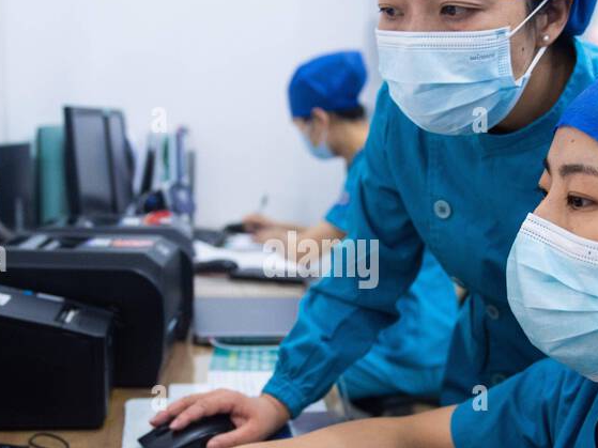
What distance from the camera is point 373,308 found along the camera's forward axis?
144 cm

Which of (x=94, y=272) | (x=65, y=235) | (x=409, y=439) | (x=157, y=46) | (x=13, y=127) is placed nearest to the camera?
(x=409, y=439)

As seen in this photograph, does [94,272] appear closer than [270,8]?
Yes

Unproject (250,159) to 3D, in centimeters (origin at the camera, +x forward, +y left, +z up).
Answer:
(361, 19, 25)

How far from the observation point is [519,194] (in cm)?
129

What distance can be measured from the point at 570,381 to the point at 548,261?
25 cm

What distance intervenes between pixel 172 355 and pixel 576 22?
0.98 metres

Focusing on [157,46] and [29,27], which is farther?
[157,46]

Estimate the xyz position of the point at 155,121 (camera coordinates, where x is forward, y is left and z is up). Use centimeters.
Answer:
(352, 55, 39)

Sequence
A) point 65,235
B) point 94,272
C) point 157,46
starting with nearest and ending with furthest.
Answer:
point 94,272
point 65,235
point 157,46

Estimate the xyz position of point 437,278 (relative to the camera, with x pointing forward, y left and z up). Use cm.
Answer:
(236, -37, -15)

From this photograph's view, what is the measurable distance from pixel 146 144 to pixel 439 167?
2238mm

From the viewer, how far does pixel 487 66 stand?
3.95ft

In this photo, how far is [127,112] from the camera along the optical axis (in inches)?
138

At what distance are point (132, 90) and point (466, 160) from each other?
2.37 metres

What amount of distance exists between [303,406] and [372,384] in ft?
2.78

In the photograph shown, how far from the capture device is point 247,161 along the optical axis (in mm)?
3608

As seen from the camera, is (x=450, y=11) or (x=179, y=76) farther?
(x=179, y=76)

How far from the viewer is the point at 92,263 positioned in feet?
4.97

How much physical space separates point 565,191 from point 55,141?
2.06 meters

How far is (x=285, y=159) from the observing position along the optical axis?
11.9 ft

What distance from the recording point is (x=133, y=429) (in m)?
1.31

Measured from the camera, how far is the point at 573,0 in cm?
125
